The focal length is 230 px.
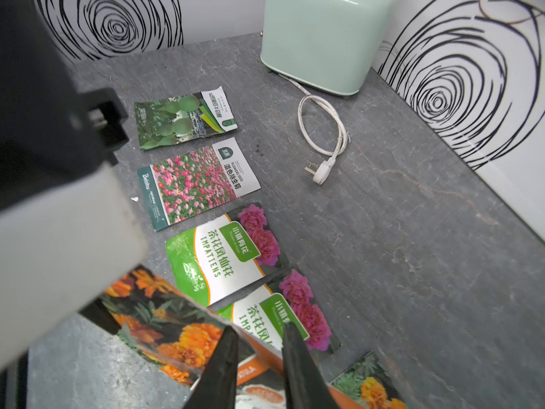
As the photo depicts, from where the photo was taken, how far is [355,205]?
379 mm

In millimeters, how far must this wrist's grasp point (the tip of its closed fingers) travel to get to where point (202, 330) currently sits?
30

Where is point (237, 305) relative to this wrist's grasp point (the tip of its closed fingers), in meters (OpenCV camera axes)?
(-0.041, 0.068, 0.192)

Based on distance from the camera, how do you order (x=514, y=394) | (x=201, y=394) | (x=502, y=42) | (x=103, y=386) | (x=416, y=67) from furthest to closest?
1. (x=416, y=67)
2. (x=502, y=42)
3. (x=514, y=394)
4. (x=103, y=386)
5. (x=201, y=394)

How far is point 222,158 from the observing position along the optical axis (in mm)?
390

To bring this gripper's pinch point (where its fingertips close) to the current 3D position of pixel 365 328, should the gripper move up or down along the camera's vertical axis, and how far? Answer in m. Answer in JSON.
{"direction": "down", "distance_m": 0.095}

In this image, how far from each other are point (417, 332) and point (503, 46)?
448 mm

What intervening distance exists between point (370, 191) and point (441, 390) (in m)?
0.25

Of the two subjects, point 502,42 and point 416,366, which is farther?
point 502,42

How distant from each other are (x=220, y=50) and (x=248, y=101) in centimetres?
18.1

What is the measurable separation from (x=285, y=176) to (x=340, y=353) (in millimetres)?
247

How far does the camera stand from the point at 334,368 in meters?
0.27

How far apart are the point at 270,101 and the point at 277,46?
0.10 metres

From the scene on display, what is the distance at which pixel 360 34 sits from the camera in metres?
0.39

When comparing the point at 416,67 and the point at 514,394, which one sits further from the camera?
the point at 416,67

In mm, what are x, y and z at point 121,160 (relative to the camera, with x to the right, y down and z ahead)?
(-255, -69, 369)

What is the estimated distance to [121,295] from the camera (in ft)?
0.33

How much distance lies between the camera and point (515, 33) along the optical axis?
0.38 metres

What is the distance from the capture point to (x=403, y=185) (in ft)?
1.34

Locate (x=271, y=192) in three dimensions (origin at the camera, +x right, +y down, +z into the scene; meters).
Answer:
(-0.003, -0.019, 0.373)

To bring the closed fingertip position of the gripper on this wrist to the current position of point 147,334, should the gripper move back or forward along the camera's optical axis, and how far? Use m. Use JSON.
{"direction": "forward", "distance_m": 0.018}

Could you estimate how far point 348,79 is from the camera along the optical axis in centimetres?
45.2

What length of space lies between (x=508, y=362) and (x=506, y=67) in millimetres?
416

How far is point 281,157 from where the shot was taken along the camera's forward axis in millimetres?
408

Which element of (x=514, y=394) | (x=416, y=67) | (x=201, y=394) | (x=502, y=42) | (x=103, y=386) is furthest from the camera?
(x=416, y=67)

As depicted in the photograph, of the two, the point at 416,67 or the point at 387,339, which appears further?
the point at 416,67

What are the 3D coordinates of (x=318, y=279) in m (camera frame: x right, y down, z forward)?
(0.062, 0.096, 0.318)
